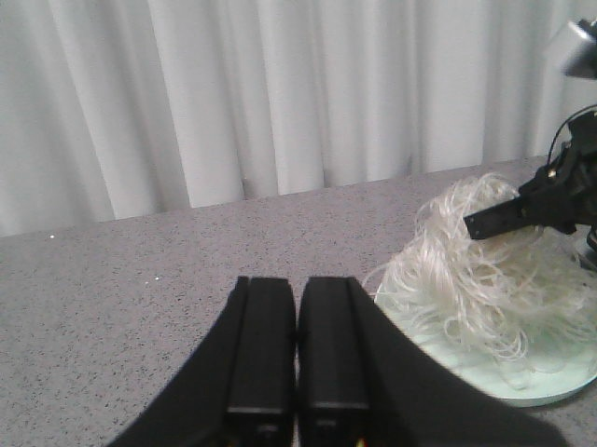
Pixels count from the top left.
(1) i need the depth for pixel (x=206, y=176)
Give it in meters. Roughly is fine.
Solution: around 0.67 meters
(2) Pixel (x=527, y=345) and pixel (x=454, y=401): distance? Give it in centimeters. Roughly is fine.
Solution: around 32 centimeters
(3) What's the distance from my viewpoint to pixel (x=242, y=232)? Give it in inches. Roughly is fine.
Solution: around 24 inches
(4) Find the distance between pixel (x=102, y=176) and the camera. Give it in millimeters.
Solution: around 700 millimeters
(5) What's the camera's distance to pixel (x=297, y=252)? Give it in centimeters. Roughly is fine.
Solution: around 54 centimeters
